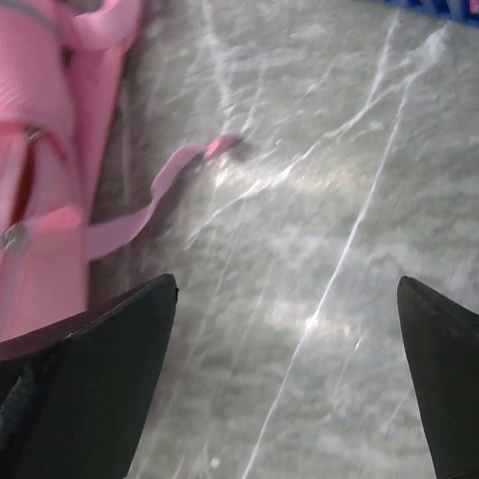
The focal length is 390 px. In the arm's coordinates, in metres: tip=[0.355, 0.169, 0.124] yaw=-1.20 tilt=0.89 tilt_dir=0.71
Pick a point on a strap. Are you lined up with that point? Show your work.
Strap: pixel (106, 237)
Where the gripper would land if lowered straight down: (358, 258)
Offset right in the image ~ -0.186 m
Offset up in the image ~ 0.011 m
Image right, in the arm's axes = (cos(yaw), sin(yaw)) = (cos(-1.20), sin(-1.20)) = (0.362, -0.932)
Image up, in the arm's axes = (-sin(yaw), cos(yaw)) = (0.932, 0.362)
Move = offset right * image right + offset up * image up = -0.186 * (0.362, -0.932) + 0.011 * (0.932, 0.362) = (-0.057, 0.177) m
New position = tip + move = (0.355, 0.169) + (-0.057, 0.177) = (0.298, 0.346) m
Distance to move = sqrt((-0.057)**2 + 0.177**2) = 0.186 m
Lined up (within 0.02 m)? 0.186 >= 0.02, so no
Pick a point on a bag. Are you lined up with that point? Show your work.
Bag: pixel (42, 110)
Where the gripper would land if lowered straight down: (358, 258)
Offset right in the image ~ -0.185 m
Offset up in the image ~ 0.093 m
Image right, in the arm's axes = (cos(yaw), sin(yaw)) = (cos(-1.20), sin(-1.20)) = (0.362, -0.932)
Image up, in the arm's axes = (-sin(yaw), cos(yaw)) = (0.932, 0.362)
Move = offset right * image right + offset up * image up = -0.185 * (0.362, -0.932) + 0.093 * (0.932, 0.362) = (0.020, 0.206) m
New position = tip + move = (0.355, 0.169) + (0.020, 0.206) = (0.375, 0.375) m
Distance to move = sqrt(0.020**2 + 0.206**2) = 0.207 m
Lined up (within 0.02 m)? 0.207 >= 0.02, so no
